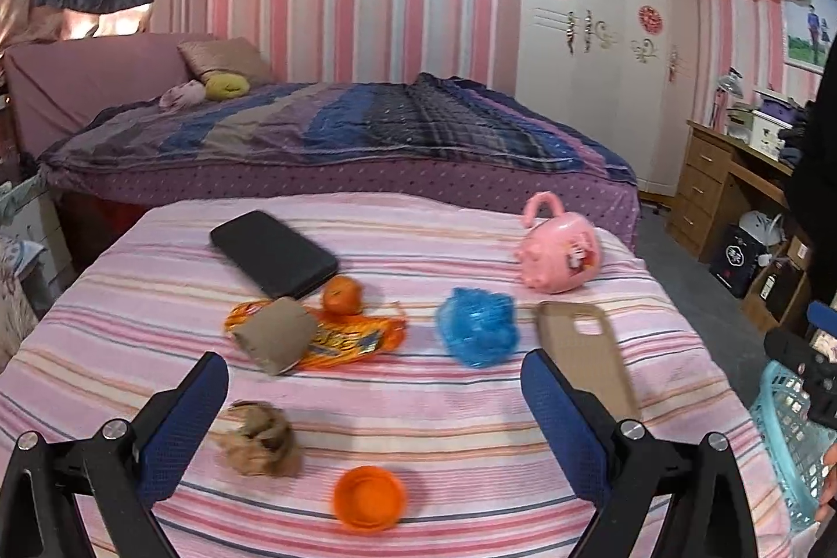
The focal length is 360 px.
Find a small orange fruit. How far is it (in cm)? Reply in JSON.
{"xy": [342, 295], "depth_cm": 30.4}
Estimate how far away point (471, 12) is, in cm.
219.4
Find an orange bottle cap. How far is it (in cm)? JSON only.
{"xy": [370, 499], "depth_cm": 16.5}
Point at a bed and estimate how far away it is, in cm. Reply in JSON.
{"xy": [344, 141], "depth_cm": 88.6}
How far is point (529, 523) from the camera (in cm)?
14.8
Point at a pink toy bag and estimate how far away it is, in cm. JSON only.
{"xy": [559, 249], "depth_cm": 31.0}
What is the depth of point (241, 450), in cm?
16.1
